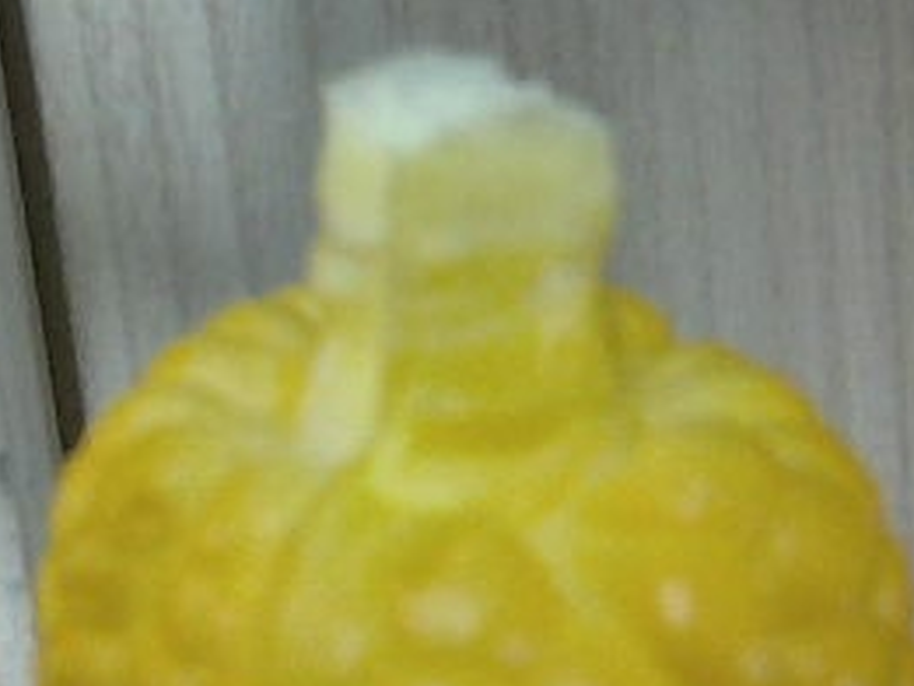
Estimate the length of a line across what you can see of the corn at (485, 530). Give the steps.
True span ≈ 5.3 cm
Opposite edges: (54, 530), (887, 530)
Span in the image = 887 − 54 = 833 px
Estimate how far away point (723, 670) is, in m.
0.092
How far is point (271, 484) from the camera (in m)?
0.100
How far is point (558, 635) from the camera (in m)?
0.092
